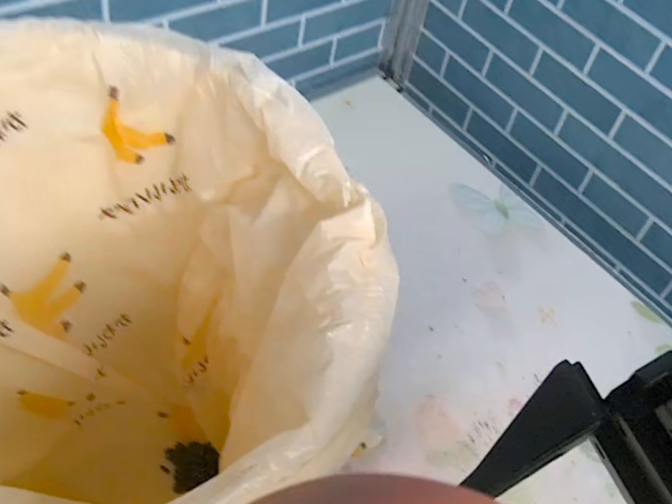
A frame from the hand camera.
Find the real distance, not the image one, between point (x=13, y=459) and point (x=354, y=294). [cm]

28.6 centimetres

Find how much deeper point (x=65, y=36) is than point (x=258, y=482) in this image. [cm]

13.7 centimetres

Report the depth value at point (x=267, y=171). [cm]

34.7 centimetres

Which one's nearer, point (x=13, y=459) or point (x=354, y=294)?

Point (x=354, y=294)

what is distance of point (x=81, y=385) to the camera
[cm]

45.7 centimetres

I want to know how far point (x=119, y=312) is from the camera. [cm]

47.9 centimetres

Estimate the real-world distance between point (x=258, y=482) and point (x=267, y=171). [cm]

16.7 centimetres

